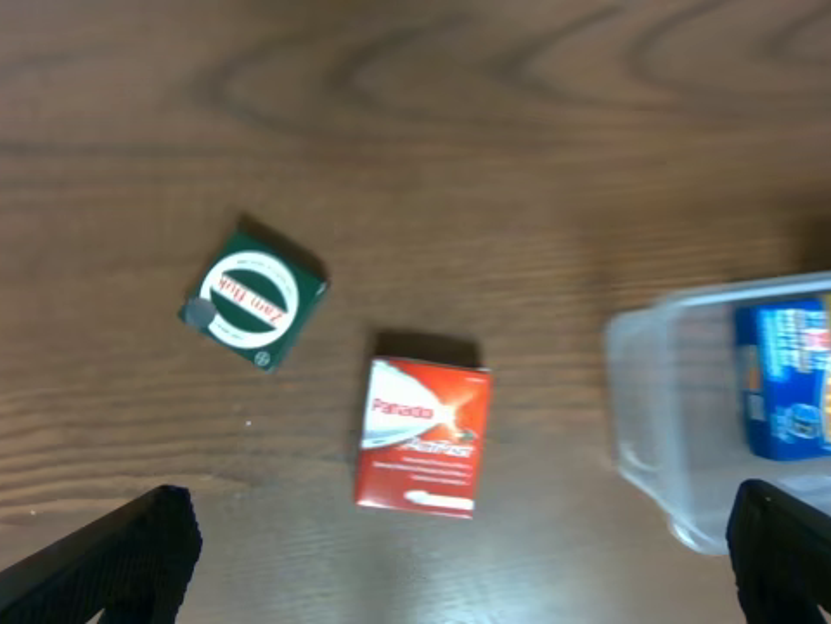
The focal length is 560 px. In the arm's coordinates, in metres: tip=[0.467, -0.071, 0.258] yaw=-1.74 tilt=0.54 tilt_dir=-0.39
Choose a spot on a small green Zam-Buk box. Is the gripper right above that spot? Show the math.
Small green Zam-Buk box: at (255, 300)
Where the gripper would land: (395, 396)
Offset right in the image: about -0.085 m
Offset up in the image: about 0.057 m
Image right, in the arm's axes = (cos(yaw), sin(yaw)) = (cos(-1.74), sin(-1.74)) = (-0.168, -0.986)
Image up, in the arm's axes = (-sin(yaw), cos(yaw)) = (0.986, -0.168)
Move = offset right * image right + offset up * image up = -0.085 * (-0.168, -0.986) + 0.057 * (0.986, -0.168) = (0.070, 0.074) m
Goal = tip + move = (0.467, -0.071) + (0.070, 0.074) = (0.537, 0.003) m
Distance to move = sqrt(0.070^2 + 0.074^2) = 0.102 m
Lined up (within 0.02 m)? 0.102 >= 0.02, so no
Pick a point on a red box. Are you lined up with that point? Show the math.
Red box: at (428, 401)
Where the gripper would land: (395, 396)
Offset right in the image: about 0.020 m
Offset up in the image: about -0.003 m
Image right, in the arm's axes = (cos(yaw), sin(yaw)) = (cos(-1.74), sin(-1.74)) = (-0.168, -0.986)
Image up, in the arm's axes = (-sin(yaw), cos(yaw)) = (0.986, -0.168)
Move = offset right * image right + offset up * image up = 0.020 * (-0.168, -0.986) + (-0.003) * (0.986, -0.168) = (-0.006, -0.019) m
Goal = tip + move = (0.467, -0.071) + (-0.006, -0.019) = (0.461, -0.090) m
Distance to move = sqrt((-0.006)^2 + (-0.019)^2) = 0.01992 m
Lined up (within 0.02 m)? 0.01992 < 0.02, so yes
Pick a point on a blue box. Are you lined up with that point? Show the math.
Blue box: at (797, 378)
Where the gripper would land: (395, 396)
Offset right in the image: about 0.259 m
Offset up in the image: about 0.012 m
Image right, in the arm's axes = (cos(yaw), sin(yaw)) = (cos(-1.74), sin(-1.74)) = (-0.168, -0.986)
Image up, in the arm's axes = (-sin(yaw), cos(yaw)) = (0.986, -0.168)
Move = offset right * image right + offset up * image up = 0.259 * (-0.168, -0.986) + 0.012 * (0.986, -0.168) = (-0.032, -0.257) m
Goal = tip + move = (0.467, -0.071) + (-0.032, -0.257) = (0.435, -0.328) m
Distance to move = sqrt((-0.032)^2 + (-0.257)^2) = 0.259 m
Lined up (within 0.02 m)? 0.259 >= 0.02, so no
